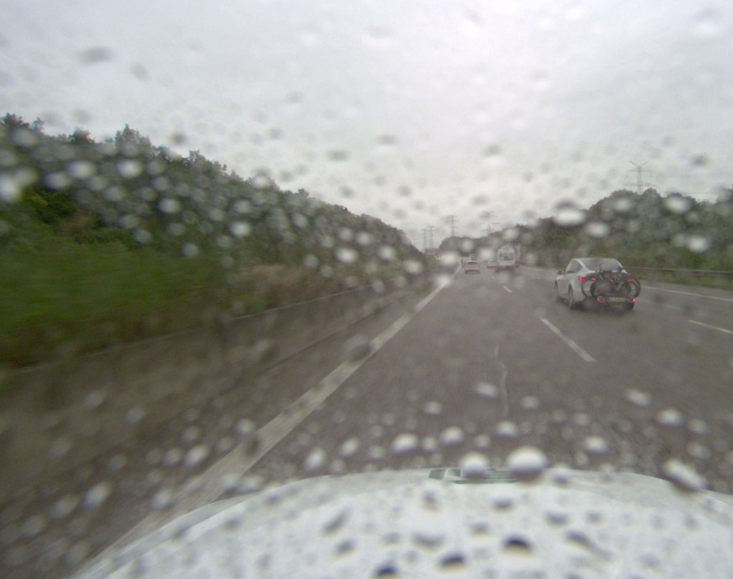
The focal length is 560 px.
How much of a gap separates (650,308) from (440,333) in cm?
576

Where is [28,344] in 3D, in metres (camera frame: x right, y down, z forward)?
(-2.46, 0.39, 4.78)

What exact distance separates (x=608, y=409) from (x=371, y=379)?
10.3 ft

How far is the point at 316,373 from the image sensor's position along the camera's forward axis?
317 inches

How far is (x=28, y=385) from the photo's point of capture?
448 centimetres

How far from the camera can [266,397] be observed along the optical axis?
22.4ft

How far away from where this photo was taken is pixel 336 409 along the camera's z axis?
631 centimetres

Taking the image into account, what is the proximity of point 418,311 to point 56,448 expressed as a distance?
519 inches

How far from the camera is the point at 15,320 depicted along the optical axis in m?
4.37

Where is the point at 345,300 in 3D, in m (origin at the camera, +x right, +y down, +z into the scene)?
(-0.36, 0.23, 13.61)

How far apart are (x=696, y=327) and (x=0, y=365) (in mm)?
12081

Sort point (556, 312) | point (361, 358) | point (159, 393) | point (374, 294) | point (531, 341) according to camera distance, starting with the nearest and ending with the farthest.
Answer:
point (159, 393) < point (361, 358) < point (531, 341) < point (556, 312) < point (374, 294)

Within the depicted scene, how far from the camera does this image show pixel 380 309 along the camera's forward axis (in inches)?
673

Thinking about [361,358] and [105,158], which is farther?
[105,158]

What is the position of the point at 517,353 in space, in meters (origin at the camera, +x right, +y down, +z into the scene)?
(2.56, 1.06, 9.04)

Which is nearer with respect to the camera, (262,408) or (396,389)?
(262,408)

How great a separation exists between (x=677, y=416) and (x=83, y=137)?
79439mm

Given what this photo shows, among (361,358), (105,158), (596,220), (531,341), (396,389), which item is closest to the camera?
(396,389)

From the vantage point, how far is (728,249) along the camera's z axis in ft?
127

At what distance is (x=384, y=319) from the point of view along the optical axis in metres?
15.1

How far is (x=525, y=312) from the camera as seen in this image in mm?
16310

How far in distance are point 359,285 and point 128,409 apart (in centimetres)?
1022

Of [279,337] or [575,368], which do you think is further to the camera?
[279,337]
